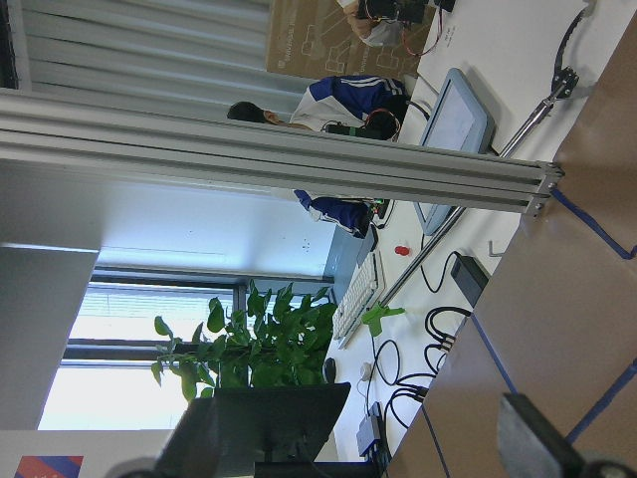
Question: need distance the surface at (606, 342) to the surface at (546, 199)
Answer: 18.1 centimeters

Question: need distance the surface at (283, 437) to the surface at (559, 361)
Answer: 81.3 centimeters

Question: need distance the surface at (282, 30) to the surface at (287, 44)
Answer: 8.3 centimeters

